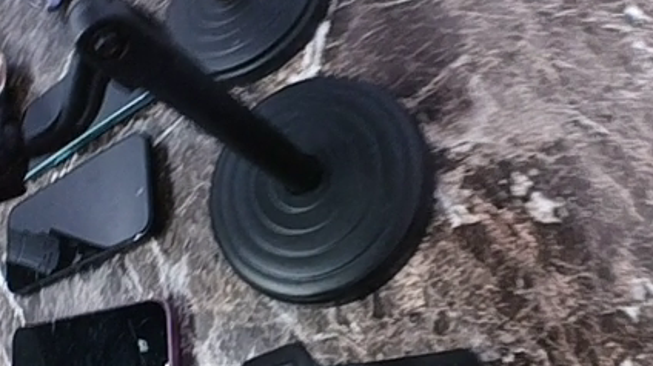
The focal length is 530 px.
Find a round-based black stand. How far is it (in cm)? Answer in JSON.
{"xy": [324, 245], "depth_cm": 22.7}
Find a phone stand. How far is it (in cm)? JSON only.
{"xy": [251, 2], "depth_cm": 28.5}
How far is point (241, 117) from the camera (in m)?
0.179
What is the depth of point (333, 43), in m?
0.275
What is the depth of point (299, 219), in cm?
23.4
